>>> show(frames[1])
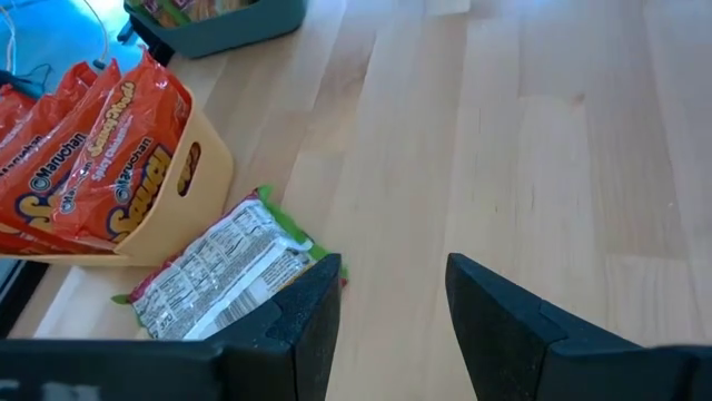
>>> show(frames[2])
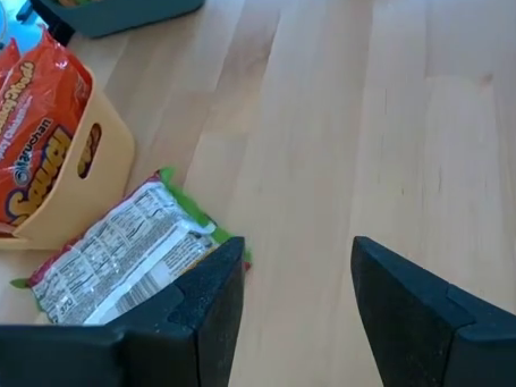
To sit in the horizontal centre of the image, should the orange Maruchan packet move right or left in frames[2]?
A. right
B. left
A
